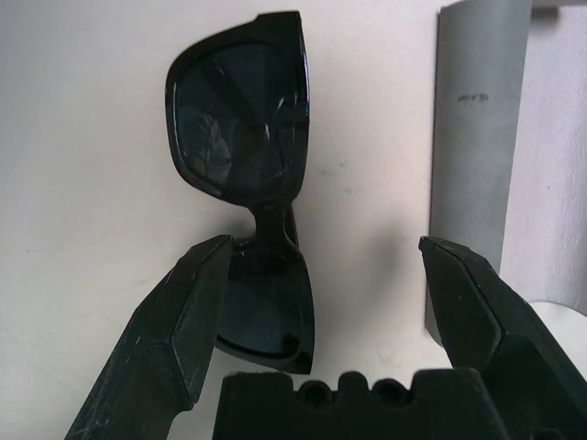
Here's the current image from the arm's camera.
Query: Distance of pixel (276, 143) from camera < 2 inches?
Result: No.
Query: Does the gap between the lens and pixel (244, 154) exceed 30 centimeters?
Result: No.
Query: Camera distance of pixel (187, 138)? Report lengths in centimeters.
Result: Roughly 12.6 centimeters.
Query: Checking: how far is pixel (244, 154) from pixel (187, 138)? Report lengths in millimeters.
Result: Estimated: 20 millimeters.
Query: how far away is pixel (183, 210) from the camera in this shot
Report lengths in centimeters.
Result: 14.8 centimeters or so.
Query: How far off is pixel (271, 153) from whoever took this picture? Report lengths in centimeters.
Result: 12.6 centimeters from the camera.
